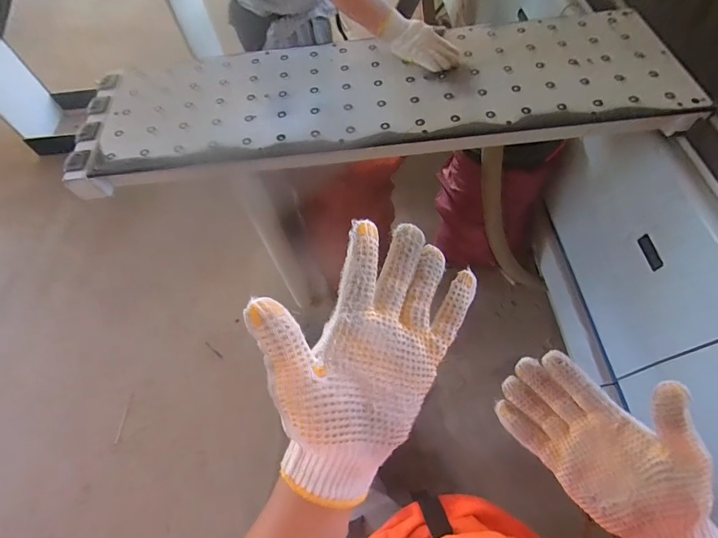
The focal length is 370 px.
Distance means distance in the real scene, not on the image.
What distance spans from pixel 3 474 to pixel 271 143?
68.78 inches

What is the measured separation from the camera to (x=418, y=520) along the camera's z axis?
1.604 feet

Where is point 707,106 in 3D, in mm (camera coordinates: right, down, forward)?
(762, -356, 813)

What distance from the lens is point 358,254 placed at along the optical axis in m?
0.27

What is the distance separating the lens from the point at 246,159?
83.6 centimetres

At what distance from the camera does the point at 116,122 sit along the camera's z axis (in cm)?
90.6

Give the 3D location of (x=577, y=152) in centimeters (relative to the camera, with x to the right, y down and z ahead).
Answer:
(67.9, -36.0, 115.0)

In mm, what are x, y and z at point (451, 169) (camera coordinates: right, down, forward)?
(364, -388, 1451)

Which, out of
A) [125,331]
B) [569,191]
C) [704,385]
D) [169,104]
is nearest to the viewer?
[704,385]

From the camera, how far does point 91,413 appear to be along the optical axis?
148.4 cm

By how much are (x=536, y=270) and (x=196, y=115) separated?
1427 millimetres

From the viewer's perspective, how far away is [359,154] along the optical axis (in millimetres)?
850

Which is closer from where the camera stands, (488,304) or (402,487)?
(402,487)

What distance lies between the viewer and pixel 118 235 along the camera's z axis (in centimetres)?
195.3

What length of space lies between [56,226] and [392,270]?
2.43m

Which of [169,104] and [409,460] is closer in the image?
[169,104]

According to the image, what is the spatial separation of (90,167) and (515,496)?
1601 mm

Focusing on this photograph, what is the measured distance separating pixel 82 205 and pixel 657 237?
258.6cm

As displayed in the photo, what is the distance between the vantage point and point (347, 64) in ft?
3.13

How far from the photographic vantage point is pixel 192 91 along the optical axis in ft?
3.09

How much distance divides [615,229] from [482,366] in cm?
72.6

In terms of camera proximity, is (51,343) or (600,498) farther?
(51,343)

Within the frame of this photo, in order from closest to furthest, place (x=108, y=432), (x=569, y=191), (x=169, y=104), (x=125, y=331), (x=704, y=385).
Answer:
(x=704, y=385) → (x=169, y=104) → (x=569, y=191) → (x=108, y=432) → (x=125, y=331)
